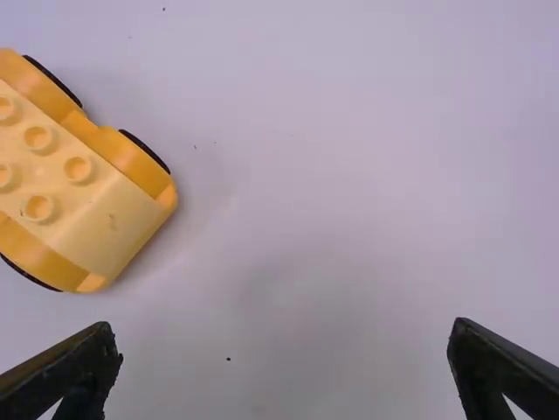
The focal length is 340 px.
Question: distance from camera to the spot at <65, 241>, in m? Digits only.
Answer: 0.110

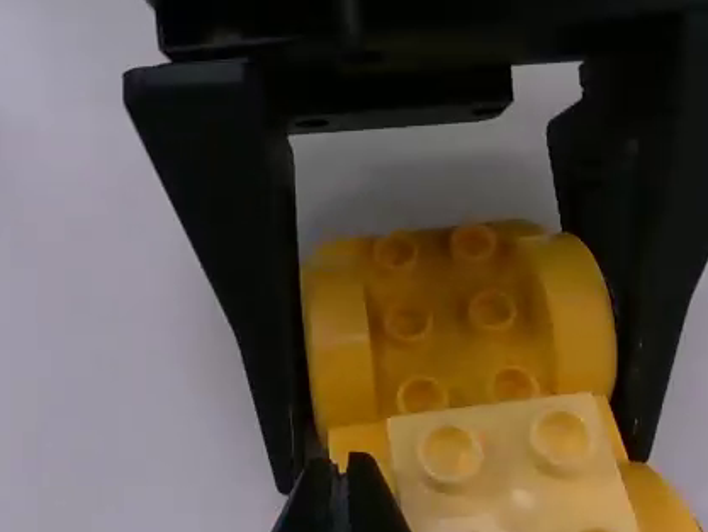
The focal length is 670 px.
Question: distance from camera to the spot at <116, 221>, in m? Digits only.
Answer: 0.182

